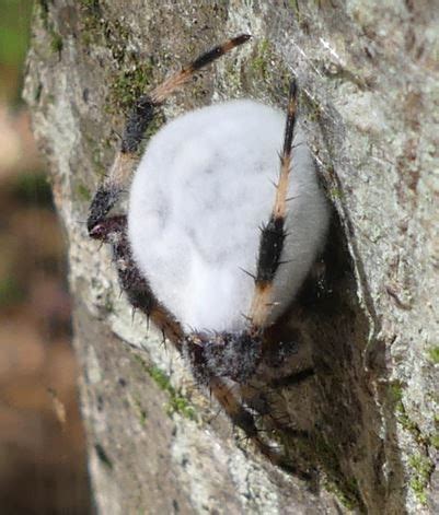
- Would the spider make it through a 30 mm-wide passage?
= Yep
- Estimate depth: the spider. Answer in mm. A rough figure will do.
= 105
